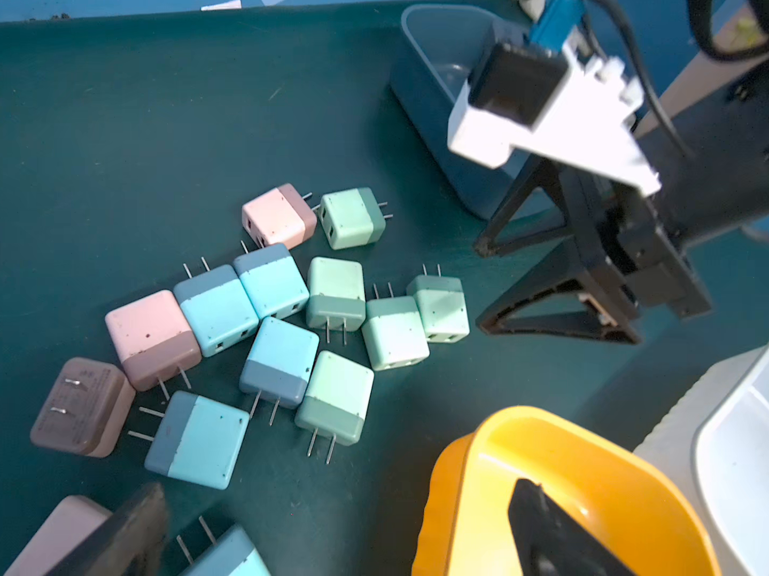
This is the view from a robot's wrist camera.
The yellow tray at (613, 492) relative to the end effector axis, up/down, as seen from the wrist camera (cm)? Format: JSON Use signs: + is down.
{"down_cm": 13.7}

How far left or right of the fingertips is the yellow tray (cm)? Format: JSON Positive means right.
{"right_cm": 18.1}

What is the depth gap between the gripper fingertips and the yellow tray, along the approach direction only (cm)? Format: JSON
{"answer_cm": 8.8}

